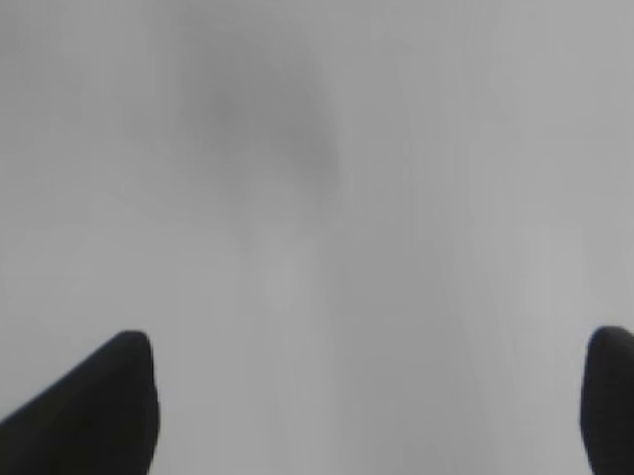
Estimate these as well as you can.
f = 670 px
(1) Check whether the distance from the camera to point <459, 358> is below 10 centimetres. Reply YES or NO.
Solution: NO
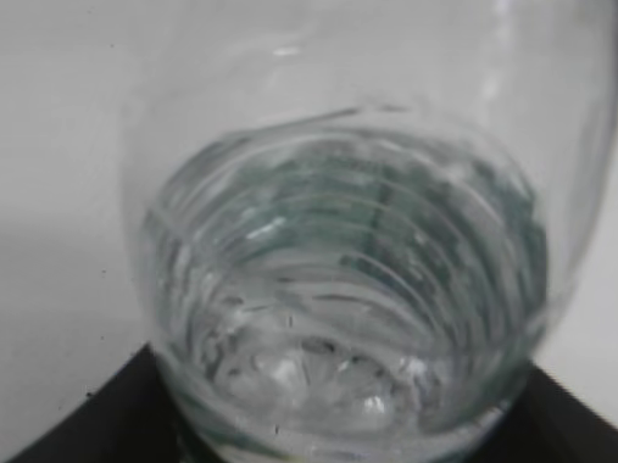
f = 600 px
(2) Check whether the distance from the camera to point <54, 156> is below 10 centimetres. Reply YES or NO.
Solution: NO
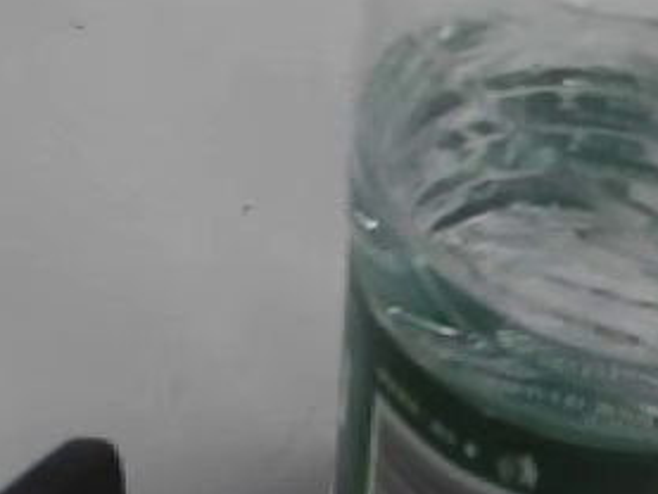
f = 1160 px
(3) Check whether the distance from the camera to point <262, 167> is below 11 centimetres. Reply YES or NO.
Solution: NO
